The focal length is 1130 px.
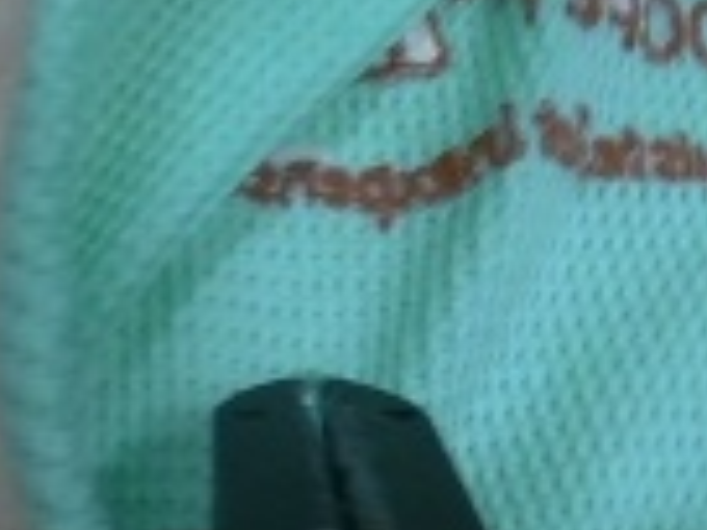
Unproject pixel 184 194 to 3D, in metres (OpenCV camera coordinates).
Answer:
(-0.015, -0.006, 0.100)

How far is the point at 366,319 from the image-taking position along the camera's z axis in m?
0.101

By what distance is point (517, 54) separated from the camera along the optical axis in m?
0.113

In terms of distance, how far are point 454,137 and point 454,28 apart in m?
0.012

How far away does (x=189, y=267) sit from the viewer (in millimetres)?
99

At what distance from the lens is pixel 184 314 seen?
9.8 cm

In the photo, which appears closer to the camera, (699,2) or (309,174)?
(309,174)

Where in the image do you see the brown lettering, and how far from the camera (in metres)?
[678,153], 0.115 metres

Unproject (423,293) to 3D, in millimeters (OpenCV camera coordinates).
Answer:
(6, 3, 102)

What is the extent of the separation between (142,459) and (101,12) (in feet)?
0.136

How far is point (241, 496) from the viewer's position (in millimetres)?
82

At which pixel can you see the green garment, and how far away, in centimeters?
(673,303), 10.6 centimeters

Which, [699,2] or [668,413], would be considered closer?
[668,413]

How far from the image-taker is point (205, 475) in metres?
0.093

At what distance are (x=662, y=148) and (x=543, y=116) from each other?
1.3 centimetres

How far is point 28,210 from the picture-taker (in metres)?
0.093

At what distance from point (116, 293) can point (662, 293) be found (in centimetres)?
4.9

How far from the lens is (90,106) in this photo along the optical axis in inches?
3.96
